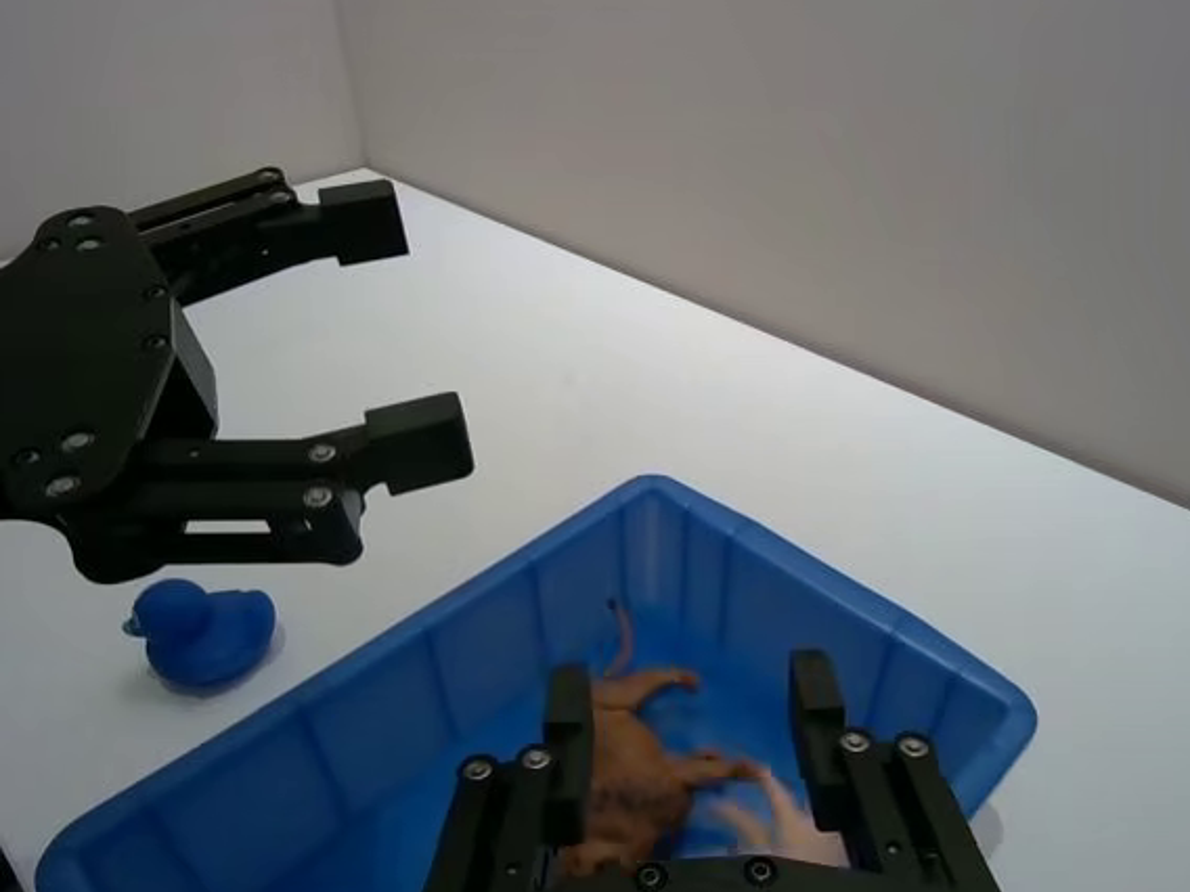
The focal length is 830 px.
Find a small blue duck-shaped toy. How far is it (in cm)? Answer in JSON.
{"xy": [206, 637], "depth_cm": 33.6}
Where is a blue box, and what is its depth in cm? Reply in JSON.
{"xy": [267, 857], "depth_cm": 27.2}
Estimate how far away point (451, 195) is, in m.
0.778
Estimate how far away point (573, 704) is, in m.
0.158
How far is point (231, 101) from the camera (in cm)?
73.7
